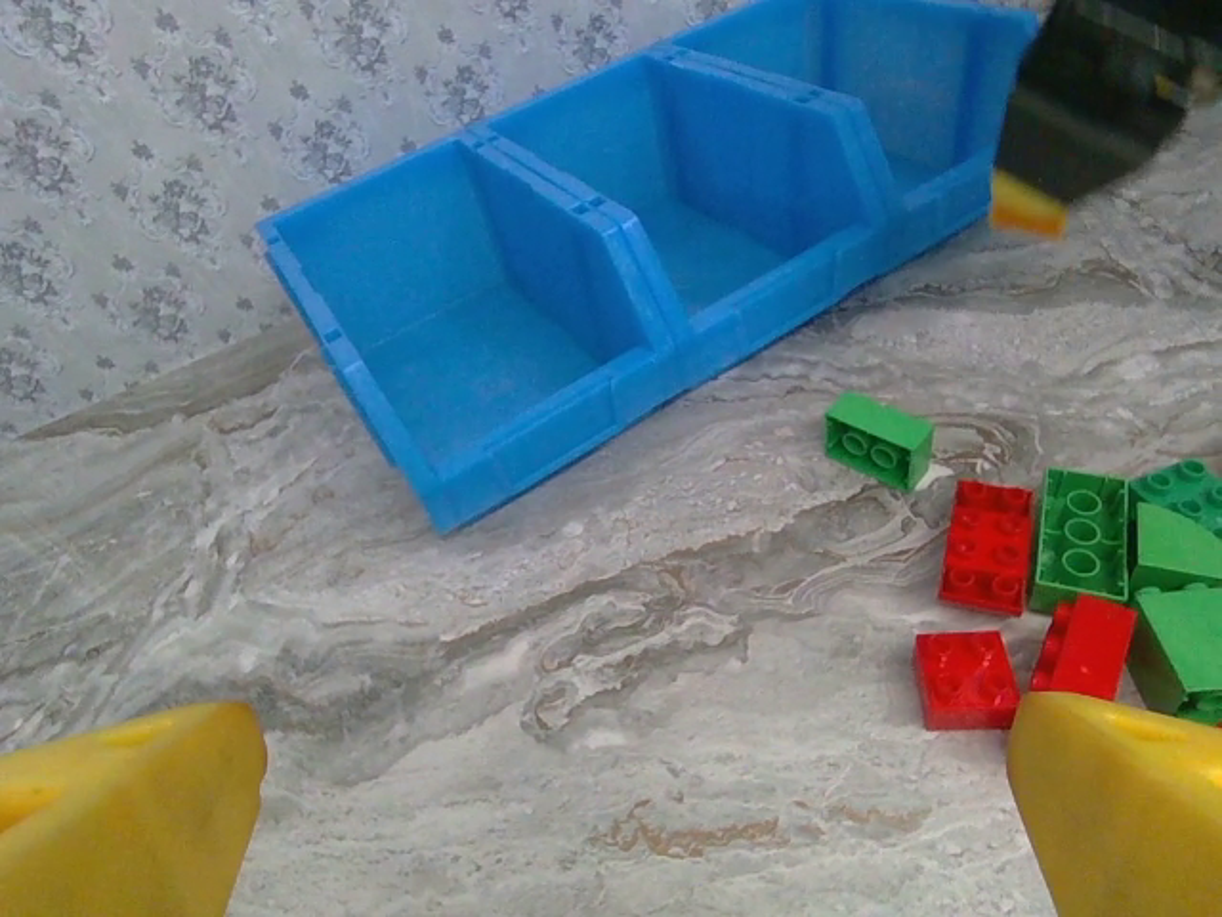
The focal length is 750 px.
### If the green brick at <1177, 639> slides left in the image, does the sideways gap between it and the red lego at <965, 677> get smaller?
yes

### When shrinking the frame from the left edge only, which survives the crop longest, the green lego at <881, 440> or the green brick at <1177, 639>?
the green brick

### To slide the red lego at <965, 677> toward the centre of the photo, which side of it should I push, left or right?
right

